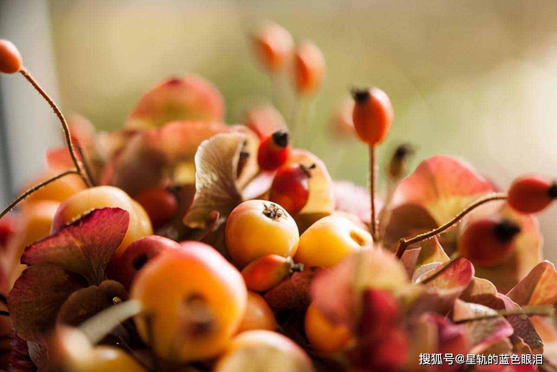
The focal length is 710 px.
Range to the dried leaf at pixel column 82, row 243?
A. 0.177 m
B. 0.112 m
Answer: A.
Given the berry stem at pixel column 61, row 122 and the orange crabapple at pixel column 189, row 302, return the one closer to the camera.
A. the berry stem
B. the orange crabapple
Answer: B.
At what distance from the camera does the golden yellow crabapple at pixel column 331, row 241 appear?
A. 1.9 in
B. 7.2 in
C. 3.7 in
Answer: B.
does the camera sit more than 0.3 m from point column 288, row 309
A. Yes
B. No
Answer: B.
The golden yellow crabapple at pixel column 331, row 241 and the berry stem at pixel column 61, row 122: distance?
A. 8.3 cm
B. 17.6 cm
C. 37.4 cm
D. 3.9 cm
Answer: A.
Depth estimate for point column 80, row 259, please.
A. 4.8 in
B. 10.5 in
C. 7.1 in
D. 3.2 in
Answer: C.
